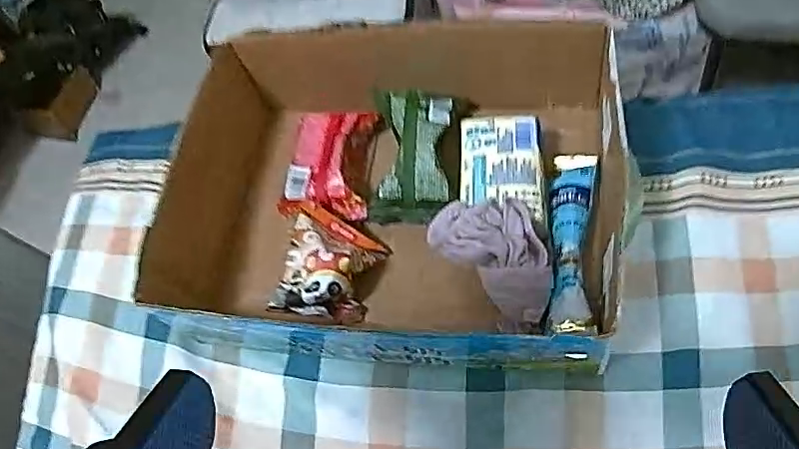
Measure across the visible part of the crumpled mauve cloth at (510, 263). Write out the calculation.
Physical size: about 10.1 cm
Endpoints: (454, 201), (547, 304)
Size in pixels = sqrt((547 - 454)^2 + (304 - 201)^2) = 139 px
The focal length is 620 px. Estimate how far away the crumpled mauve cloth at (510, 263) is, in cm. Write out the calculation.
Depth = focal length * physical size / size in pixels = 620 * 10.1 / 139 = 45.1 cm
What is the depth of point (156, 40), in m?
1.863
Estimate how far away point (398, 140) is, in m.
0.524
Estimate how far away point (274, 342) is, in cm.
44.2
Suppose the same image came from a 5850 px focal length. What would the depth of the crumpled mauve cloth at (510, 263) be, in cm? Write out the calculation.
Depth = focal length * physical size / size in pixels = 5850 * 10.1 / 139 = 425.1 cm
